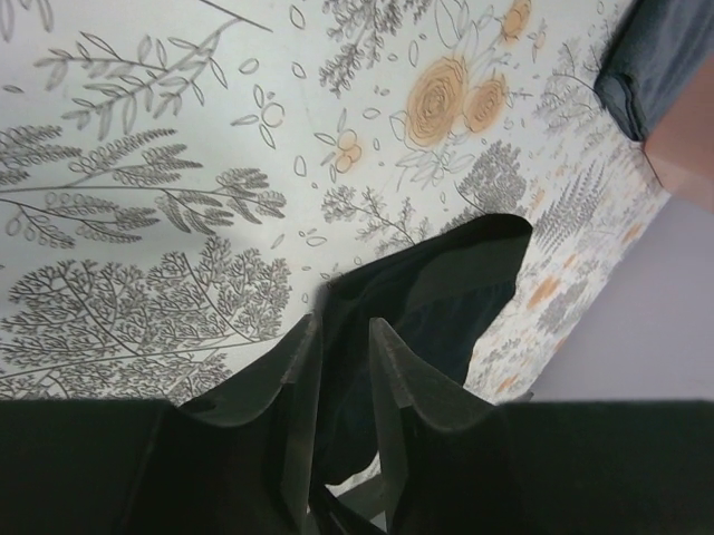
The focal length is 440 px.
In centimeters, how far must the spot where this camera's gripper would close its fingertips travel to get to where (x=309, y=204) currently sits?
5.4

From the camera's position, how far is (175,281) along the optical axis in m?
0.15

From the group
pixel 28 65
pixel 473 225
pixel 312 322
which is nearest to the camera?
pixel 28 65

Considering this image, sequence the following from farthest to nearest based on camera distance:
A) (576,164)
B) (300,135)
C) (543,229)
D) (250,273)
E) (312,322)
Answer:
(543,229), (576,164), (250,273), (300,135), (312,322)

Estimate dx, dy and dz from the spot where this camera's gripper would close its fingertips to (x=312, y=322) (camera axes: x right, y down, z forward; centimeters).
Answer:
(-0.9, -0.2, -1.6)

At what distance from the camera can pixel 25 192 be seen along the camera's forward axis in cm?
10.8

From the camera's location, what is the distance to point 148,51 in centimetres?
10.9

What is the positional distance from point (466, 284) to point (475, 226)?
0.04 meters

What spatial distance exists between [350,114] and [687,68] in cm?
35.2

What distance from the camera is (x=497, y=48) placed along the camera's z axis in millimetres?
200

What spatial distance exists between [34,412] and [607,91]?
0.35m

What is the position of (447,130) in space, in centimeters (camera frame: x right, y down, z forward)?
(4.8, -6.8, 21.0)

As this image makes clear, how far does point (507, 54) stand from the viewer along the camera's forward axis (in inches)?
8.16

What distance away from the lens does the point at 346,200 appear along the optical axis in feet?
0.62

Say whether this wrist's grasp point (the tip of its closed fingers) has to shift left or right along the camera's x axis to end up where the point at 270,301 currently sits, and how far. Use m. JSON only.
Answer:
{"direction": "left", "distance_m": 0.033}

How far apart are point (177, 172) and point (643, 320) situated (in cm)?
87.2

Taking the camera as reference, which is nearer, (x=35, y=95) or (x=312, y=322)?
(x=35, y=95)

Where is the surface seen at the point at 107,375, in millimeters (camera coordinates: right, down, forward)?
(-87, 37, 156)

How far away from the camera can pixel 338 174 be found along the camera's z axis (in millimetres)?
177

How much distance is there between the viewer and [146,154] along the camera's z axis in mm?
122

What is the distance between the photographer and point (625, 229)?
621mm

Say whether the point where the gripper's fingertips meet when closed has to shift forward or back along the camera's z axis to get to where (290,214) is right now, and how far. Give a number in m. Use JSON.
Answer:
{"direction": "forward", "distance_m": 0.023}

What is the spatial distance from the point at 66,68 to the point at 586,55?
0.28 meters

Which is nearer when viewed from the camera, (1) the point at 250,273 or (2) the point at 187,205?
(2) the point at 187,205

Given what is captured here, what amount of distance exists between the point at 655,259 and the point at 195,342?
2.760 feet

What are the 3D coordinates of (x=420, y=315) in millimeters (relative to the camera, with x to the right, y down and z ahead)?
(46, 29, 283)

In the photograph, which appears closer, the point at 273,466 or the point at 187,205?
the point at 273,466
